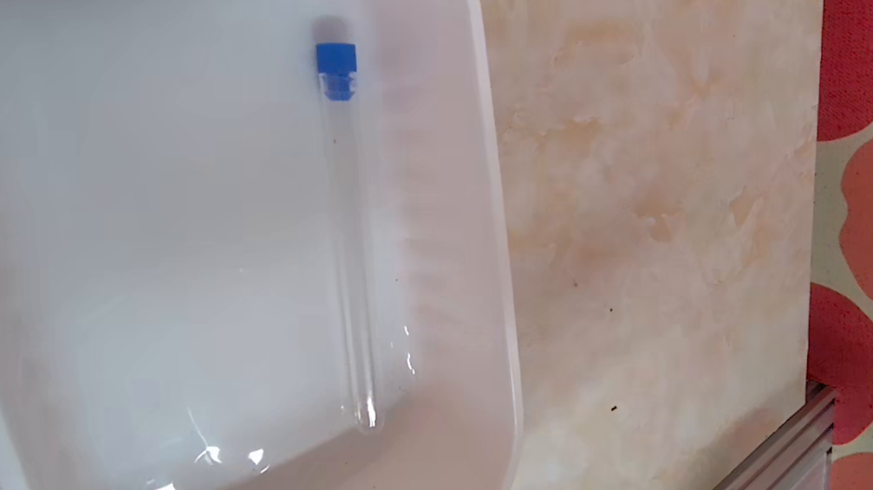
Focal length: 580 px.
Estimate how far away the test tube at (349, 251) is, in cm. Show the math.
Physical span ≈ 16.0 cm
Edge pixels: (335, 42), (361, 429)
Span in pixels = √((361 − 335)² + (429 − 42)²) = 388 px
Distance from the camera = focal length × physical span / span in pixels = 580 × 16.0 / 388 = 23.9 cm
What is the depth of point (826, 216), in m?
0.637
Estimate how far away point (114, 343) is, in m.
0.204
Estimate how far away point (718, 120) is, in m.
0.437
